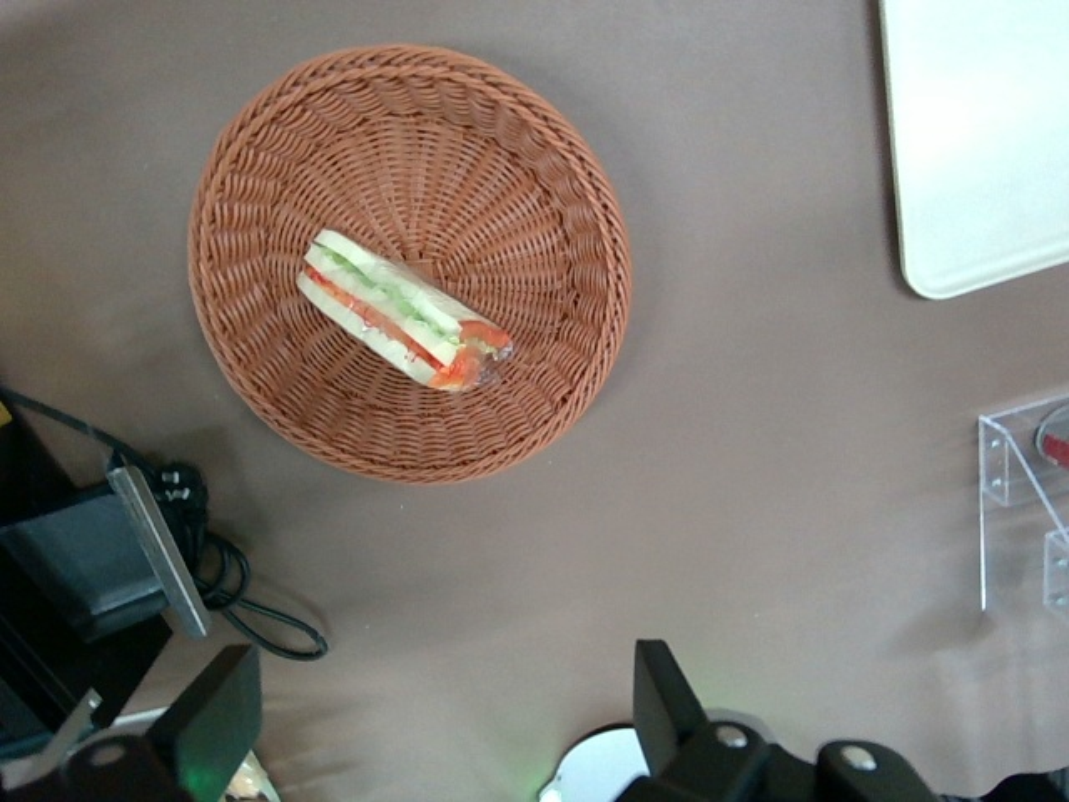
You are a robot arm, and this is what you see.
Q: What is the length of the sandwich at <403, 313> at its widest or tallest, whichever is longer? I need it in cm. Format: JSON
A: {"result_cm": 15.6}
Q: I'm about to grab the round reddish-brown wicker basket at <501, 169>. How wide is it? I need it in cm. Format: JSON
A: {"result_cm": 28.9}
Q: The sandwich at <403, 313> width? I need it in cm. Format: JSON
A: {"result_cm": 5.6}
